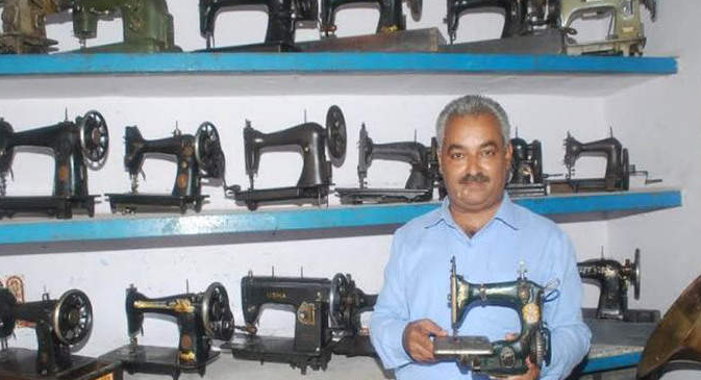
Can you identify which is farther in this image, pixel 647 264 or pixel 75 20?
pixel 647 264

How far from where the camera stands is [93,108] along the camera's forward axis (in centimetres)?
246

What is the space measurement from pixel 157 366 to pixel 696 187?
7.53 feet

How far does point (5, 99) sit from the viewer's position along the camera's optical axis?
240 cm

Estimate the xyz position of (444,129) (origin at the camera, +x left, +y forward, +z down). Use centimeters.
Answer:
(-29, 181, -19)

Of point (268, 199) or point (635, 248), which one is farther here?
point (635, 248)

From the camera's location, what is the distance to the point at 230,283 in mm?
2597

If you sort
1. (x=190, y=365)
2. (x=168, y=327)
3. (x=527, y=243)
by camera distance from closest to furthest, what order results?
(x=527, y=243) → (x=190, y=365) → (x=168, y=327)

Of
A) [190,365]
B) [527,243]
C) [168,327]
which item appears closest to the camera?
[527,243]

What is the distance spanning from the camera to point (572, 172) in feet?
9.17

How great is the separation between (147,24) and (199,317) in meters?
1.12

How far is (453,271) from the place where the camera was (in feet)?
5.47

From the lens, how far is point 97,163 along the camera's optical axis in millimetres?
2467

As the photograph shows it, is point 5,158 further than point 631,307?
No

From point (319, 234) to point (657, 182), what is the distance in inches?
61.0

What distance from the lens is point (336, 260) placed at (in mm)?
2714

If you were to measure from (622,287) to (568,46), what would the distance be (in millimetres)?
1078

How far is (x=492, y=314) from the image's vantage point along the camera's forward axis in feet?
5.90

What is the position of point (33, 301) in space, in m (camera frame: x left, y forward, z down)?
(1.27, 2.30, 0.45)

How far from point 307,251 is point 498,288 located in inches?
46.7

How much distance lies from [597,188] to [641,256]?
49cm

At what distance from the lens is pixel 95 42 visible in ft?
8.14

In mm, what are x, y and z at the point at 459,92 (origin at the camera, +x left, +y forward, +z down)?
(-498, 2657, -445)
